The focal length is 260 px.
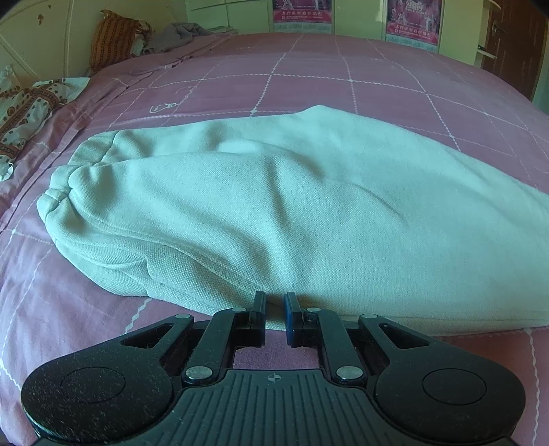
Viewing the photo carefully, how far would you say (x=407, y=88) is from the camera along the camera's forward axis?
1.214ft

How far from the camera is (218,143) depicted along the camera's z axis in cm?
26.6

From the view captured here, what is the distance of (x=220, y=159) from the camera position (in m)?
0.213

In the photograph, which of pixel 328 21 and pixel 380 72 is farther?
pixel 328 21

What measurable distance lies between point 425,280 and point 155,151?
29.5 centimetres

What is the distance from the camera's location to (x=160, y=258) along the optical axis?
0.155 metres

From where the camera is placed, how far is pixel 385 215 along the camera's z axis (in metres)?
0.182

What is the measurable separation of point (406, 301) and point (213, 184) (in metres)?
0.168

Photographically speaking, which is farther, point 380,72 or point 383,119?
point 380,72

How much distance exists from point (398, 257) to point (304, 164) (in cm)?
11.0

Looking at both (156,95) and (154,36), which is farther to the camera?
(154,36)

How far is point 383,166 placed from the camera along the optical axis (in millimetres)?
222

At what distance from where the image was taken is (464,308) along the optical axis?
135 mm

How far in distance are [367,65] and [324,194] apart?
453 mm

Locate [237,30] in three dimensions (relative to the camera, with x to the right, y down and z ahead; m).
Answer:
(-0.244, -1.400, 1.330)

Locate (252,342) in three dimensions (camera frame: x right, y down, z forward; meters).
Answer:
(-0.009, 0.045, 0.100)

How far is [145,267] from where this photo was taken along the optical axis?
15.7cm
